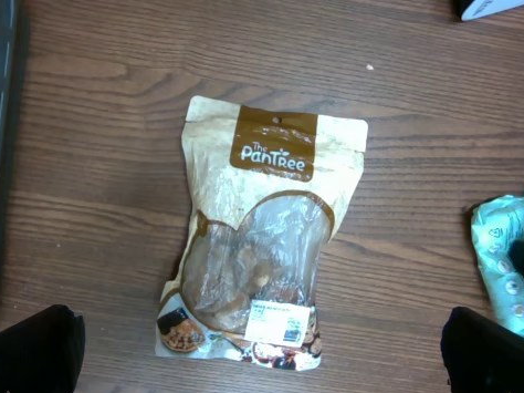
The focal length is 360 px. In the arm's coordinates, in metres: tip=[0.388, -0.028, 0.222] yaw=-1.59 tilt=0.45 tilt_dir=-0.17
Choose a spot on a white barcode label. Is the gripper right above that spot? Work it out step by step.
White barcode label: at (278, 321)
Spot straight below the gripper: (234, 239)
Offset right in the picture ≈ 0.036 m
Offset up in the picture ≈ -0.067 m
Picture right, in the arm's axes = (cos(yaw), sin(yaw)) = (cos(-1.59), sin(-1.59)) = (-0.019, -1.000)
Picture up, in the arm's axes = (-sin(yaw), cos(yaw)) = (1.000, -0.019)
Move = offset right × picture right + offset up × picture up = 0.036 × (-0.019, -1.000) + (-0.067) × (1.000, -0.019) = (-0.068, -0.035) m
New position = tip + move = (0.388, -0.028) + (-0.068, -0.035) = (0.320, -0.063) m
Length of the move = √((-0.068)² + (-0.035)²) = 0.076 m
Lined up (within 0.02 m)? 0.076 ≥ 0.02, so no
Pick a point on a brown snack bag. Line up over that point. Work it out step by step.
Brown snack bag: at (275, 161)
Spot straight below the gripper: (234, 239)
Offset right in the picture ≈ 0.034 m
Offset up in the picture ≈ 0.065 m
Picture right, in the arm's axes = (cos(yaw), sin(yaw)) = (cos(-1.59), sin(-1.59)) = (-0.019, -1.000)
Picture up, in the arm's axes = (-sin(yaw), cos(yaw)) = (1.000, -0.019)
Move = offset right × picture right + offset up × picture up = 0.034 × (-0.019, -1.000) + 0.065 × (1.000, -0.019) = (0.064, -0.035) m
New position = tip + move = (0.388, -0.028) + (0.064, -0.035) = (0.452, -0.063) m
Length of the move = √(0.064² + (-0.035)²) = 0.073 m
Already lined up (within 0.02 m)? 0.073 ≥ 0.02, so no
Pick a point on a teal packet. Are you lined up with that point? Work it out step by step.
Teal packet: at (513, 217)
Spot straight below the gripper: (234, 239)
Offset right in the picture ≈ 0.251 m
Offset up in the picture ≈ 0.018 m
Picture right, in the arm's axes = (cos(yaw), sin(yaw)) = (cos(-1.59), sin(-1.59)) = (-0.019, -1.000)
Picture up, in the arm's axes = (-sin(yaw), cos(yaw)) = (1.000, -0.019)
Move = offset right × picture right + offset up × picture up = 0.251 × (-0.019, -1.000) + 0.018 × (1.000, -0.019) = (0.013, -0.251) m
New position = tip + move = (0.388, -0.028) + (0.013, -0.251) = (0.401, -0.279) m
Length of the move = √(0.013² + (-0.251)²) = 0.251 m
Lined up (within 0.02 m)? 0.251 ≥ 0.02, so no
